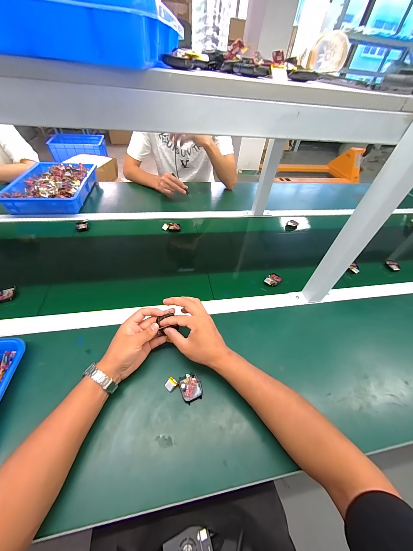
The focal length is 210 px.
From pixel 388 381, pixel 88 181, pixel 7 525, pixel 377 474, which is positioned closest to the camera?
pixel 7 525

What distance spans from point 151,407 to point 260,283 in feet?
1.30

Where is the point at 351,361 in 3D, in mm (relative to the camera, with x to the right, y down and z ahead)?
(313, 186, 446)

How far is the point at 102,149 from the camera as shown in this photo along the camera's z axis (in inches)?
88.69

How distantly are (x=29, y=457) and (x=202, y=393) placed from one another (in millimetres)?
248

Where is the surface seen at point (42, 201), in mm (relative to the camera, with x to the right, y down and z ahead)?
(-541, -242, 682)

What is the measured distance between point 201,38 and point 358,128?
13.16 inches

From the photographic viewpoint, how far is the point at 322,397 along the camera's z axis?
40.1 centimetres

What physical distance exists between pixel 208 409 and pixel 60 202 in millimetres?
759

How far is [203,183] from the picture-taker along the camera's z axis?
106.7cm

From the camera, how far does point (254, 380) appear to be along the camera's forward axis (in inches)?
13.43

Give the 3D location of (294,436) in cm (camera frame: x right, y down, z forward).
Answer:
(12.7, 23.3, 29.9)

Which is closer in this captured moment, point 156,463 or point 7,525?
point 7,525

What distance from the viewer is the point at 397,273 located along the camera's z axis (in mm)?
651

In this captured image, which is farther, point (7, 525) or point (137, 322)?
point (137, 322)

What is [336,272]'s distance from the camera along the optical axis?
1.530 feet

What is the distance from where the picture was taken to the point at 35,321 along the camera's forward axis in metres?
0.62

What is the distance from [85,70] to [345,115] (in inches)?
12.47

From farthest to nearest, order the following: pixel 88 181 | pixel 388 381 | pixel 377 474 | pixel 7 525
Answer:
pixel 88 181, pixel 388 381, pixel 377 474, pixel 7 525

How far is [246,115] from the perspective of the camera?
0.26 m

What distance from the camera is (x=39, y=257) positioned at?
1.23 metres

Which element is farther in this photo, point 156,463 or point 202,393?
point 202,393

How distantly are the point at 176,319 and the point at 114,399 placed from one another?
0.570 ft
